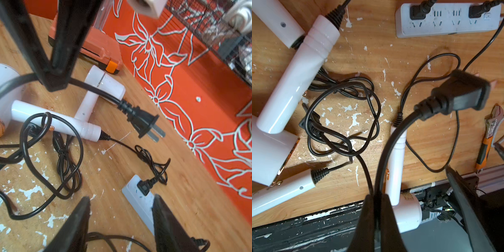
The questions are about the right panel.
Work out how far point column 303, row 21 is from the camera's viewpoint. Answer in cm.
about 20.8 cm
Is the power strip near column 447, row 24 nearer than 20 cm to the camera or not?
no
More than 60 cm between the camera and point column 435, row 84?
no
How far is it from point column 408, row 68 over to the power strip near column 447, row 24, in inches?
about 3.9 in
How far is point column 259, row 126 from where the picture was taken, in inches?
about 7.5 in
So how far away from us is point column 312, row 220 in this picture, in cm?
about 31.3 cm
